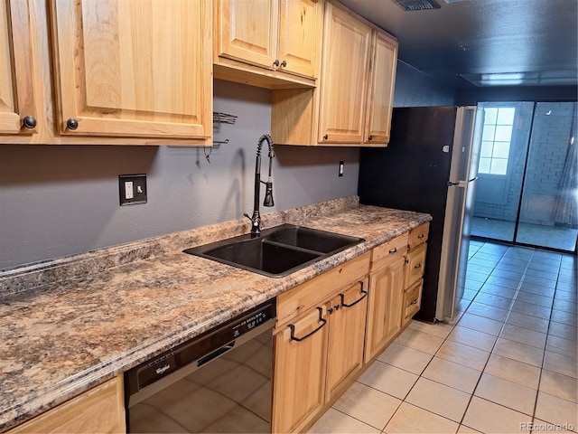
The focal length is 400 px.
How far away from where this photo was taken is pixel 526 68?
400 centimetres

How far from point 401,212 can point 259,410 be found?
1952 millimetres

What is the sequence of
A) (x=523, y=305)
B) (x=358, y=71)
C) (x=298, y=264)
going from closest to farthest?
(x=298, y=264), (x=358, y=71), (x=523, y=305)

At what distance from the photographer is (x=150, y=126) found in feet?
4.10

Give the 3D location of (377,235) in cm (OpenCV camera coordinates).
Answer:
(49, 10, 223)

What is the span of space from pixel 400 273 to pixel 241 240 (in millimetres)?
1168

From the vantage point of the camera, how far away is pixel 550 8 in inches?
85.4

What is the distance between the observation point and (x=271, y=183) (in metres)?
2.03

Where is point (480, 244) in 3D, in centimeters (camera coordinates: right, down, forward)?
(274, 40, 572)

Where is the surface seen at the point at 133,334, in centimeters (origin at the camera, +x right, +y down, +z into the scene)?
(-40, 30, 103)

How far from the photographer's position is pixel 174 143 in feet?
4.48

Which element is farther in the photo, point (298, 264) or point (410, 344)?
point (410, 344)

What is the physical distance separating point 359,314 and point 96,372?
150cm

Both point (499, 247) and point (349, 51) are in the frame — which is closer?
point (349, 51)

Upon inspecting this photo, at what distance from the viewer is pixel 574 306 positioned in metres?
3.56

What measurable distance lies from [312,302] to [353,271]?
387 mm

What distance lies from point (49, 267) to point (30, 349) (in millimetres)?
477

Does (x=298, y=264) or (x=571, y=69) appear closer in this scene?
(x=298, y=264)

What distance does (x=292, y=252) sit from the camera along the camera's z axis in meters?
1.96

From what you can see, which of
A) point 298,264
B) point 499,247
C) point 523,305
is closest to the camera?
point 298,264

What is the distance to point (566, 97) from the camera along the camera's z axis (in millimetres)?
5305

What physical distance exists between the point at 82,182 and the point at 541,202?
605 cm

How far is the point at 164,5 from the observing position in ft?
4.05
